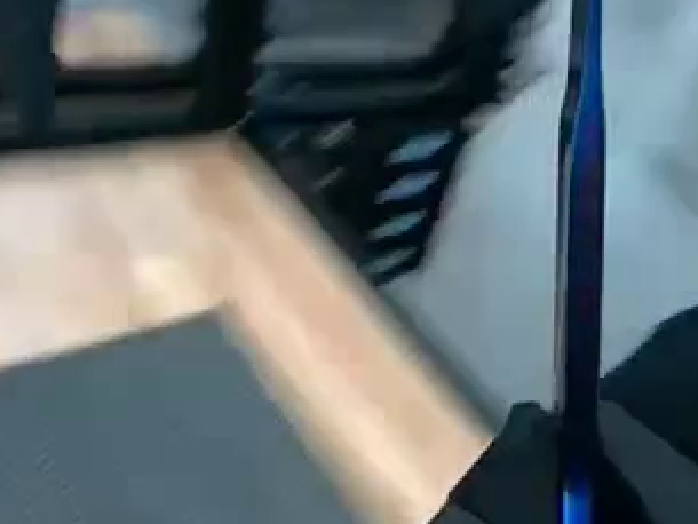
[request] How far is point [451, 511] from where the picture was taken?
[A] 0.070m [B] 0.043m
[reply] [A]
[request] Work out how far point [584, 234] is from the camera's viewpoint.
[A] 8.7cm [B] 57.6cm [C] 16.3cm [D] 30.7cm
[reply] [A]
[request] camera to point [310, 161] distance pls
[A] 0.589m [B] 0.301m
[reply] [A]
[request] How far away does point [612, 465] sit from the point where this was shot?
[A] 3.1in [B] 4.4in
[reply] [A]
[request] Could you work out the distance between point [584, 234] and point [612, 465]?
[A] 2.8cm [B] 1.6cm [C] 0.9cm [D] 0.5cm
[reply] [A]
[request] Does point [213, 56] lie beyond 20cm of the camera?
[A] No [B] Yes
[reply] [B]
